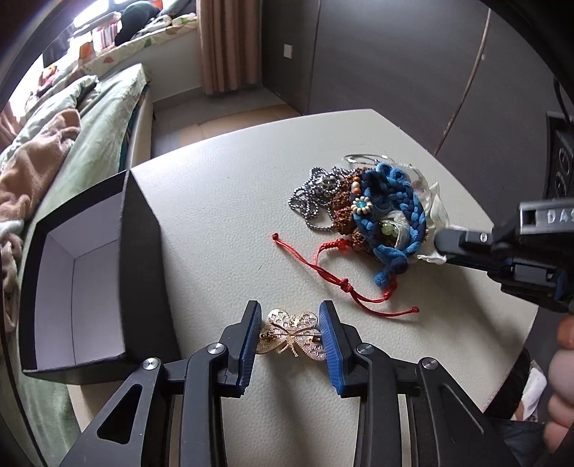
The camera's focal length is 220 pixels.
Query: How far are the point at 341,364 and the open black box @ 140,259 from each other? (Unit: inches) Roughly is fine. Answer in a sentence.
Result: The straight-line distance between the point at 341,364 and the open black box @ 140,259 is 4 inches.
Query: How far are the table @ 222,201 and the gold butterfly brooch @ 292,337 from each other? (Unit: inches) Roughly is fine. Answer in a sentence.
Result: The straight-line distance between the table @ 222,201 and the gold butterfly brooch @ 292,337 is 5 inches.
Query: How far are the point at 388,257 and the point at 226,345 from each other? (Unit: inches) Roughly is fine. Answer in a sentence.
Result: The straight-line distance between the point at 388,257 and the point at 226,345 is 4 inches.
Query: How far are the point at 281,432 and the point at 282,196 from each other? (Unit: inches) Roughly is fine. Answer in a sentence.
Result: The straight-line distance between the point at 281,432 and the point at 282,196 is 7 inches.
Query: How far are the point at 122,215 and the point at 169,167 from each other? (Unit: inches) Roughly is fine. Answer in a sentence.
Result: The straight-line distance between the point at 122,215 and the point at 169,167 is 5 inches.
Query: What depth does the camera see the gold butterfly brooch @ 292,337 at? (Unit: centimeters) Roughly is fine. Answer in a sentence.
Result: Relative to the camera, the gold butterfly brooch @ 292,337 sits at a depth of 11 centimeters.
